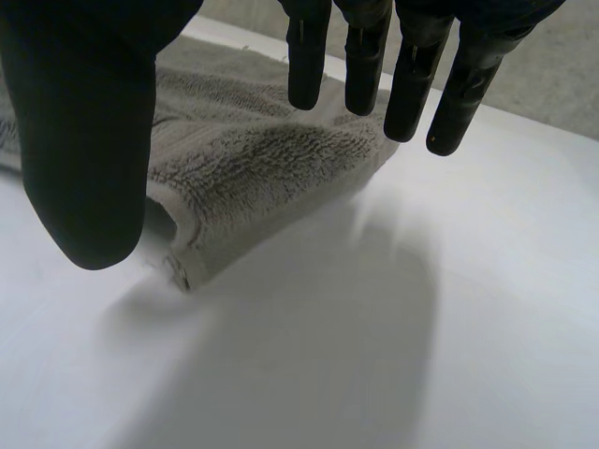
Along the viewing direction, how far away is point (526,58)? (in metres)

~0.571 m.

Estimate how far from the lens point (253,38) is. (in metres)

~0.654 m.

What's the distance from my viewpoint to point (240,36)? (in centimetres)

~64.7 cm.

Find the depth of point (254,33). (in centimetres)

~68.9 cm.

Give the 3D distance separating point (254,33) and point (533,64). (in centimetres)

~47.8 cm.

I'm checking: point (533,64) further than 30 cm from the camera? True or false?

True.

